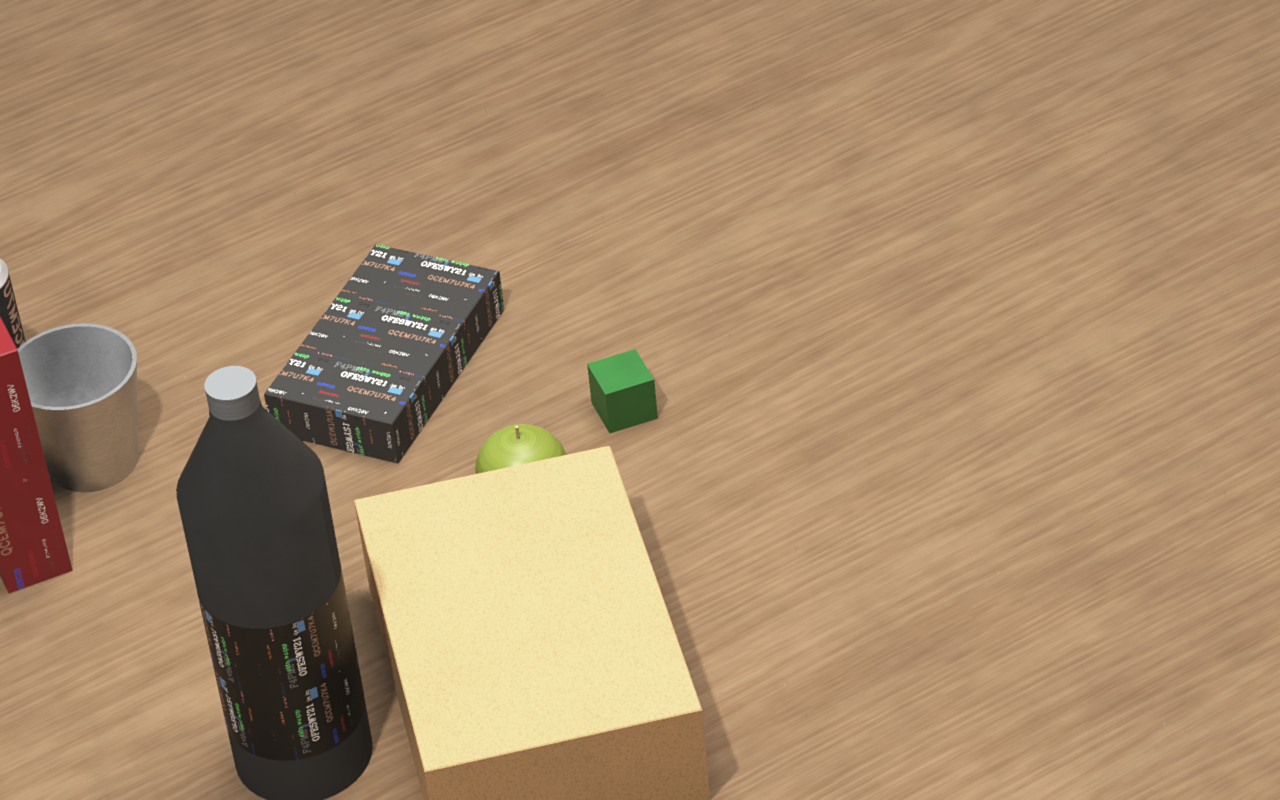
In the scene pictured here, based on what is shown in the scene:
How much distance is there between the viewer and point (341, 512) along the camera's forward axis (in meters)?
2.409

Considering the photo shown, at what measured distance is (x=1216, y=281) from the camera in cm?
252.4

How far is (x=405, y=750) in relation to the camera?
223.6 centimetres

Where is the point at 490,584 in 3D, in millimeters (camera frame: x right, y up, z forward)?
(-94, -116, 2227)

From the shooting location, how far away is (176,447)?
2.472 metres

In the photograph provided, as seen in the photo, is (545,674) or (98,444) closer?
(545,674)

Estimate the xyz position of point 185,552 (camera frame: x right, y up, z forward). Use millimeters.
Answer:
(-307, -103, 2390)

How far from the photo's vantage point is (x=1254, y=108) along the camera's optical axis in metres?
2.674

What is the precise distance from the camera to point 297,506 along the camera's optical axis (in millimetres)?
2063

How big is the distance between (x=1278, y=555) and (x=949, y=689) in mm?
246

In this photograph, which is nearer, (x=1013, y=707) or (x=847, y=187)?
(x=1013, y=707)

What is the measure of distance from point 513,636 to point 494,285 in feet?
1.350

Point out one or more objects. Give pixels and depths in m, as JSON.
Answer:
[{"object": "box", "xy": [386, 352], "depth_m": 2.474}, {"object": "bottle", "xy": [273, 599], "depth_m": 2.092}]

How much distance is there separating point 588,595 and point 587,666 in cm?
6.2

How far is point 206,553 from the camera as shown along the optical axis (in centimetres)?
207.8

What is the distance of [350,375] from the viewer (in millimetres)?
2458

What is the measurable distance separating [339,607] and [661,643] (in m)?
0.200

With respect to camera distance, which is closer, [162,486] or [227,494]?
[227,494]
